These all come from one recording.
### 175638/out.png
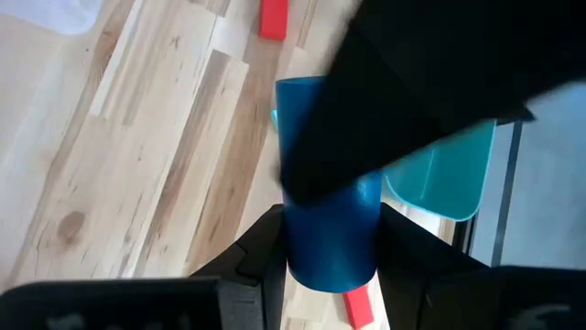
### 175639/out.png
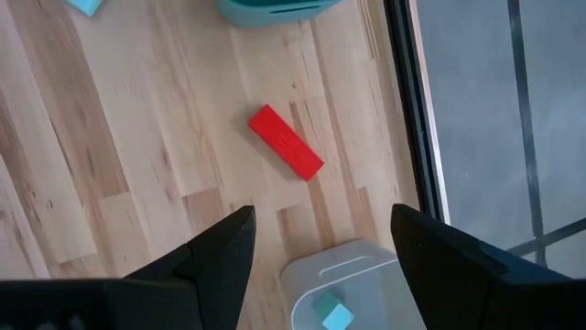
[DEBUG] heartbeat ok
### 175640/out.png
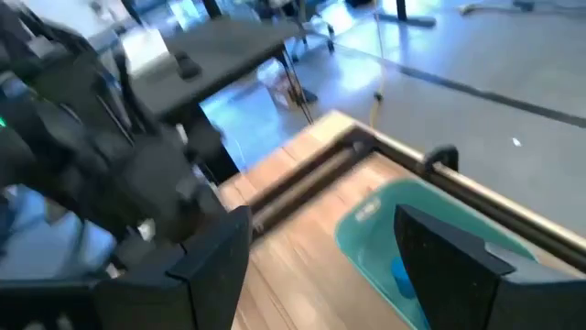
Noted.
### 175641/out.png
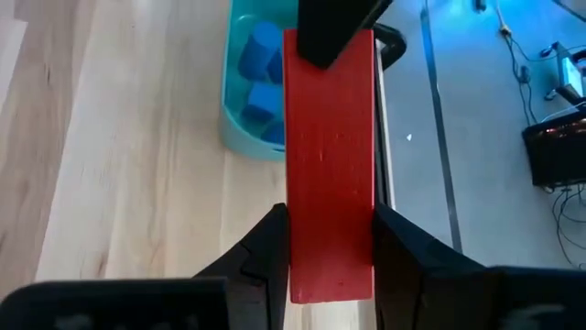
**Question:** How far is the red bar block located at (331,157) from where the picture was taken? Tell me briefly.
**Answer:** The camera is 0.093m from the red bar block located at (331,157).

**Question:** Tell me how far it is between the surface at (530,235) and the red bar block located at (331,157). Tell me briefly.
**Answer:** It comes to 2.594m.

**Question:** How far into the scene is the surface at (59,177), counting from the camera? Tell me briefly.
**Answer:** Maybe 0.241m.

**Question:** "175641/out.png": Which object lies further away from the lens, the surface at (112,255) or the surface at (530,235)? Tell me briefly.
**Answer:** It's the surface at (530,235).

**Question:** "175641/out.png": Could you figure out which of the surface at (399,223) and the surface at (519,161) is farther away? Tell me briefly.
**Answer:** The surface at (519,161) is the more distant one.

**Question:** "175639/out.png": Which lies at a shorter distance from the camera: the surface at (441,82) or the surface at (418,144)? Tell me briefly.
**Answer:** The surface at (418,144).

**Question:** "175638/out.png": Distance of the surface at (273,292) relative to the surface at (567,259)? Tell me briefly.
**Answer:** About 2.671m.

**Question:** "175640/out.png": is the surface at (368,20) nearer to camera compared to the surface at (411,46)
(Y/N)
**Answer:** N.

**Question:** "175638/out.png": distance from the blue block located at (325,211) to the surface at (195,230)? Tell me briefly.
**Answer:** 0.275m or so.

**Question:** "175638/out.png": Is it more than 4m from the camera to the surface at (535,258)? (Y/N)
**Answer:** N.

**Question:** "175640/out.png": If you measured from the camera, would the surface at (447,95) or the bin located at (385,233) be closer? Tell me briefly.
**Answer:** The bin located at (385,233), it seems.

